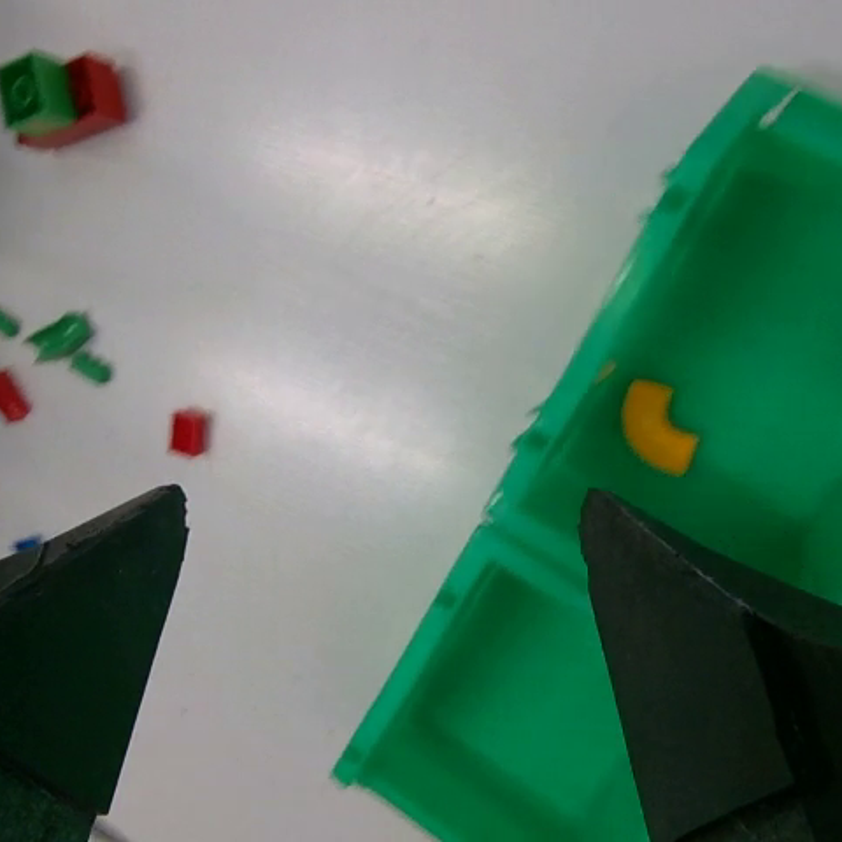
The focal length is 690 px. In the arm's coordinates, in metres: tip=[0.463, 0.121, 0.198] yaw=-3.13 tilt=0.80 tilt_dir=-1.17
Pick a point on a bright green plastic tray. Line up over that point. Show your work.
Bright green plastic tray: pixel (783, 293)
Spot straight below the gripper: (541, 404)
Error right in the picture ~ 0.096 m
Error up in the picture ~ 0.049 m
Picture right, in the arm's axes = (cos(yaw), sin(yaw)) = (cos(-3.13), sin(-3.13)) = (-1.000, -0.012)
Picture up, in the arm's axes = (-sin(yaw), cos(yaw)) = (0.012, -1.000)
Move = error right * picture right + error up * picture up = 0.096 * (-1.000, -0.012) + 0.049 * (0.012, -1.000) = (-0.095, -0.050) m
Target = tip + move = (0.463, 0.121) + (-0.095, -0.050) = (0.368, 0.071) m
Distance to move = sqrt((-0.095)**2 + (-0.050)**2) = 0.107 m
Lined up before the move (within 0.02 m)? 0.107 >= 0.02, so no
